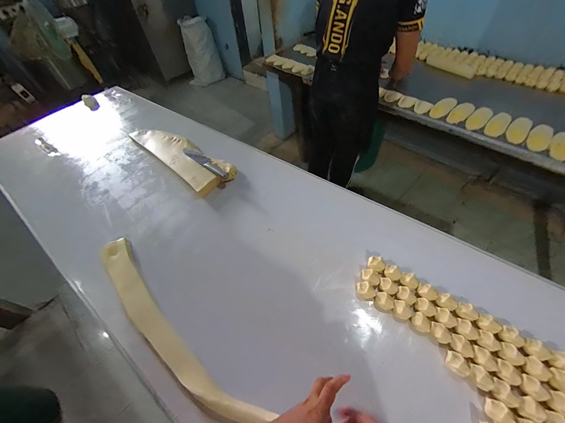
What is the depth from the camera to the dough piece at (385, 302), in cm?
63.2
